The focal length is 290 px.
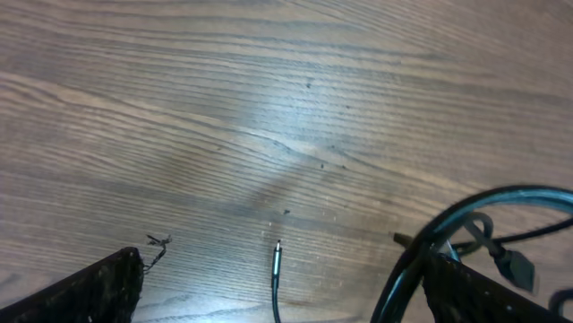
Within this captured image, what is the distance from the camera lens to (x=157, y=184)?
0.849ft

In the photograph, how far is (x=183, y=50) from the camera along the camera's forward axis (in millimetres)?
255

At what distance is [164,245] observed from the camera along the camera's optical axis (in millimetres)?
264

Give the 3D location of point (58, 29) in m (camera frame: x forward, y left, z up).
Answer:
(0.237, 0.188, 0.109)

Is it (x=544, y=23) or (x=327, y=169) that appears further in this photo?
(x=544, y=23)

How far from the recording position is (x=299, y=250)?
0.942 ft

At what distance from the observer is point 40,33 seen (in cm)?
23.5

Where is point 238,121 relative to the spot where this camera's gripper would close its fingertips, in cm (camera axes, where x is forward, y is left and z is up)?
(17.2, 4.4, 7.1)

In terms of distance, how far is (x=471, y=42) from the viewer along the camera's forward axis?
0.305 m

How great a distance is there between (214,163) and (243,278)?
114mm

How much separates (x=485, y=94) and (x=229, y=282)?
0.330m

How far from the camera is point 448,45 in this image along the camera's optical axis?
0.984 ft

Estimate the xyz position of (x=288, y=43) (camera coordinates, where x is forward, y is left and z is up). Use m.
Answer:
(0.270, -0.001, 0.110)

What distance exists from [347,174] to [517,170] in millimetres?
204

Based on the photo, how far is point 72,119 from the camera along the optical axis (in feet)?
0.797

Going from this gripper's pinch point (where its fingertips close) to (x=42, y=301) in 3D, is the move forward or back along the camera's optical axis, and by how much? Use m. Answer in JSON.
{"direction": "back", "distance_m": 0.035}

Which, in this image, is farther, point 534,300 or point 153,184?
point 534,300

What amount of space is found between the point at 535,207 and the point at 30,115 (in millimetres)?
517

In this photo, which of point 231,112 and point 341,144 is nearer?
point 231,112

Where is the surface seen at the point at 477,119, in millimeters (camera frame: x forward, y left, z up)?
(312, -206, 46)

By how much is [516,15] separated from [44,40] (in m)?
0.457

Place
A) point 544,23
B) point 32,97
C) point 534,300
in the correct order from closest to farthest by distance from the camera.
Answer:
point 32,97 < point 544,23 < point 534,300

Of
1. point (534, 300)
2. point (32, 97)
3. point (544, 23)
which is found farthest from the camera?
point (534, 300)

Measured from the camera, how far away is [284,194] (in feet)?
0.919

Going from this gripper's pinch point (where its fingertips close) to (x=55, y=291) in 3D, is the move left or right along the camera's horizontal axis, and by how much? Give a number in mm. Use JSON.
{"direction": "left", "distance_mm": 51}

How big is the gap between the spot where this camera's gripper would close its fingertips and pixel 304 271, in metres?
0.209

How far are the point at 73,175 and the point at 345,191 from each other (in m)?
0.245
